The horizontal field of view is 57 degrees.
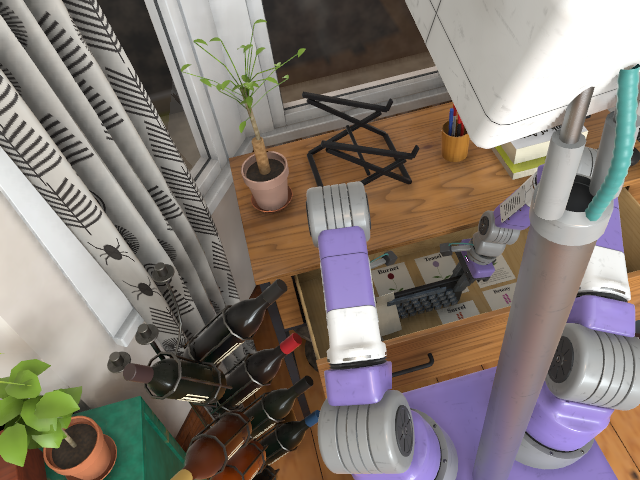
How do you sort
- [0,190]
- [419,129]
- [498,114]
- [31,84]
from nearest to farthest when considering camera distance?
1. [498,114]
2. [31,84]
3. [0,190]
4. [419,129]

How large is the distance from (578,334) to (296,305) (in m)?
0.79

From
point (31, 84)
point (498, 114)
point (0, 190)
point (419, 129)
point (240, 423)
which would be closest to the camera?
point (498, 114)

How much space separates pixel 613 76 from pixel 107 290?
48.78 inches

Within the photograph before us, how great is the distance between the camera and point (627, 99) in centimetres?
35.0

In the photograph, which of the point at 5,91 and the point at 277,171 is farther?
the point at 277,171

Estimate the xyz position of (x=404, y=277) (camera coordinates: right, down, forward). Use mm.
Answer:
(231, 102, 1595)

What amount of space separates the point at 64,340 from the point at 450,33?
1.17 m

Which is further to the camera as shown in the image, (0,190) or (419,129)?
(419,129)

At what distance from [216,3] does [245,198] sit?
515 mm

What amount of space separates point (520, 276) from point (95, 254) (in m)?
0.96

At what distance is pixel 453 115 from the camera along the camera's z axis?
4.853 feet

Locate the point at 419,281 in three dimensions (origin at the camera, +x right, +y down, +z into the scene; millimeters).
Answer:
(269, 112, 1582)

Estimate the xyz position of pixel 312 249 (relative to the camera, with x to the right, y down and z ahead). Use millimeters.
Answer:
(-18, 23, 1403)

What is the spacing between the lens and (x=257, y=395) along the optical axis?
207.0 centimetres

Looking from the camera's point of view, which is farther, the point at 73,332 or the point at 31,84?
the point at 73,332

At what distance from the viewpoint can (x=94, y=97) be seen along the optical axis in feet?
3.60

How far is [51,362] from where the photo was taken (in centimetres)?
125.8

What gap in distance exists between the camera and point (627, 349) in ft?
2.67

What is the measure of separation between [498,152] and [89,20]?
1.00m

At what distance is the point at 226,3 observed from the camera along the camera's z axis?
5.036 ft

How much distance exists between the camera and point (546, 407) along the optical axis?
86.5 centimetres

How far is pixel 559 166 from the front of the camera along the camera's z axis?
39.5cm
